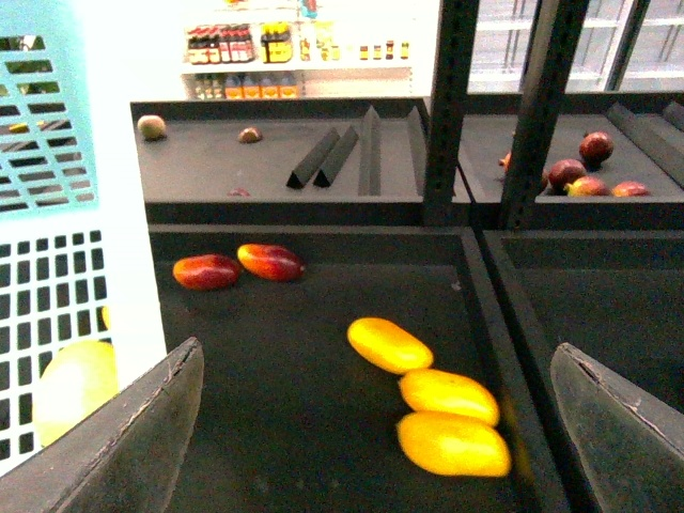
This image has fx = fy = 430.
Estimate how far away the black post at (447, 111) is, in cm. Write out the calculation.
Physical span ≈ 5.3 cm
Opposite edges: (431, 110), (463, 113)
Span in pixels = √((463 − 431)² + (113 − 110)²) = 32 px
Distance = focal length × physical span ÷ span in pixels = 430 × 5.3 ÷ 32 = 71.2 cm
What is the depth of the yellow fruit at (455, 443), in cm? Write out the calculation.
Physical span ≈ 12.1 cm
Opposite edges: (400, 442), (507, 445)
Span in pixels = √((507 − 400)² + (445 − 442)²) = 107 px
Distance = focal length × physical span ÷ span in pixels = 430 × 12.1 ÷ 107 = 48.6 cm
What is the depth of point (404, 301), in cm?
75.1
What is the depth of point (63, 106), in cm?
31.3
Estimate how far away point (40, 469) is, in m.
0.06
